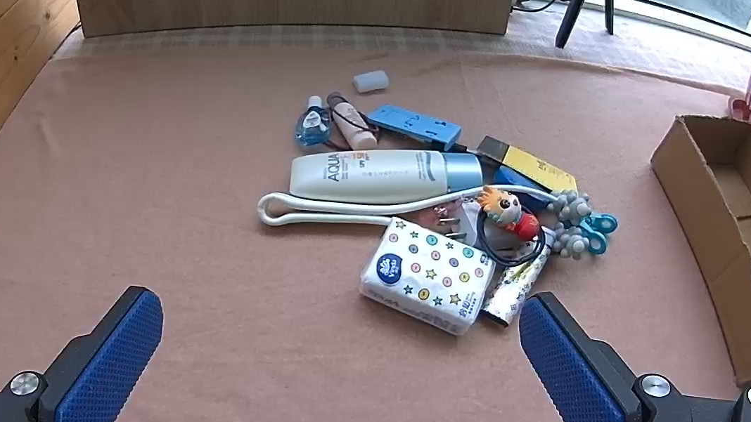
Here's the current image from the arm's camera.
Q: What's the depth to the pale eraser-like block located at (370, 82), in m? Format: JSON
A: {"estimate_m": 0.405}
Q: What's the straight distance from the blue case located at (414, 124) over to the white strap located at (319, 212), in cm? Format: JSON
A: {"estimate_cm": 11.9}
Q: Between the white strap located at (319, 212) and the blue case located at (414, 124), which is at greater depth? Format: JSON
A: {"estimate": "blue case"}
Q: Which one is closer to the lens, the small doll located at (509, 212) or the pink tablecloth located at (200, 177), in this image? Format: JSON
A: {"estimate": "small doll"}
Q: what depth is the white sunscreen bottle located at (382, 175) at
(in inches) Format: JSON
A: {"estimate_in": 12.2}
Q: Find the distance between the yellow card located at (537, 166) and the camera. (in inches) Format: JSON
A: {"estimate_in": 13.5}
